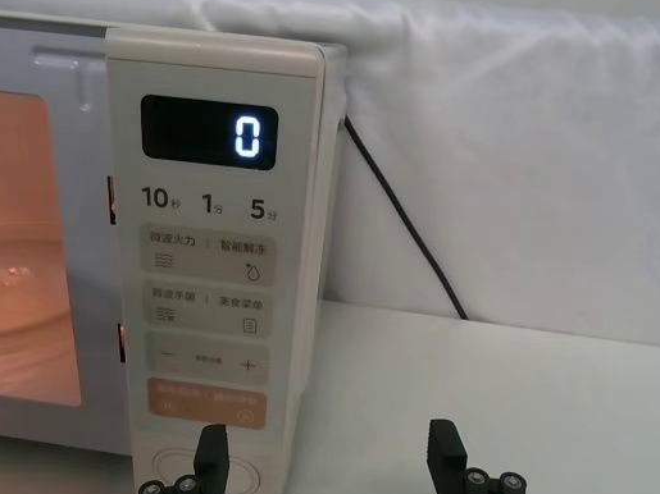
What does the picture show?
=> A microwave with a lit display reading 0 stands in front of a white cloth, with two black gripper fingers at the bottom edge.
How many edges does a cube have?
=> Twelve edges
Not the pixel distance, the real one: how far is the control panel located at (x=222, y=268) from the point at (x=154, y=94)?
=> 7.3 cm
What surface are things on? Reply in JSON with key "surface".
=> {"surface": "white tabletop"}
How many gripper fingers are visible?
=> There are two gripper fingers visible.
